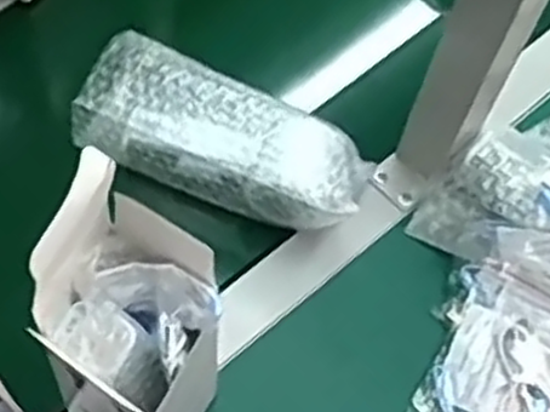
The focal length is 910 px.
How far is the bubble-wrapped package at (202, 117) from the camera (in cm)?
65.3
